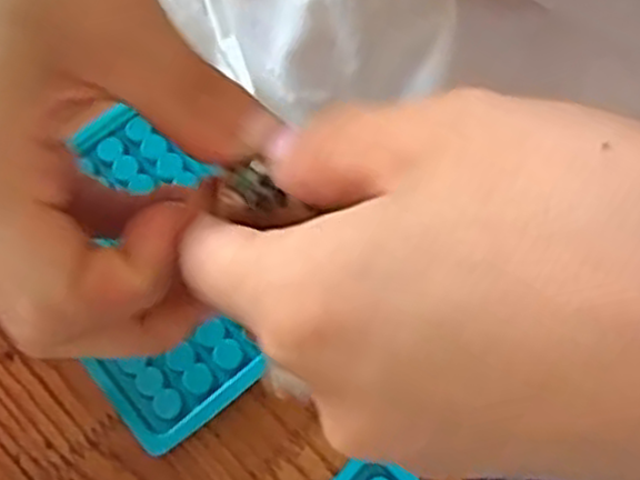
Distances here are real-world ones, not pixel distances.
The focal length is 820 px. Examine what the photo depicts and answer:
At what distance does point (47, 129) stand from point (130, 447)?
0.210 m

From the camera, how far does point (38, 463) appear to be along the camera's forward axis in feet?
1.108

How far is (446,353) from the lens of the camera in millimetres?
123

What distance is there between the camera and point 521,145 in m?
0.126

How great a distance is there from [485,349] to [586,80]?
0.245 m

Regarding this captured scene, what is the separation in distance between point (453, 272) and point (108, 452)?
259mm

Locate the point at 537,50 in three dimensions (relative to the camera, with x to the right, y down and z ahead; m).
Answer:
(0.088, -0.078, 0.335)

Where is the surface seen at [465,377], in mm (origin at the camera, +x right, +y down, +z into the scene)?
(21, 20, 124)

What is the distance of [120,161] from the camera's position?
199 mm

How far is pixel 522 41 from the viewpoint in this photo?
33.4 centimetres

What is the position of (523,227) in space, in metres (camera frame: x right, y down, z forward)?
(0.029, -0.002, 0.117)

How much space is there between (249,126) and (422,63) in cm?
18.8

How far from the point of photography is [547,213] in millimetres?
116

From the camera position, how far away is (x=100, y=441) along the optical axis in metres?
0.342

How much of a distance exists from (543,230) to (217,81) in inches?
3.45

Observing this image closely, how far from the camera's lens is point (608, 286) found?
0.360 ft

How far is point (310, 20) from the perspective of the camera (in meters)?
0.360
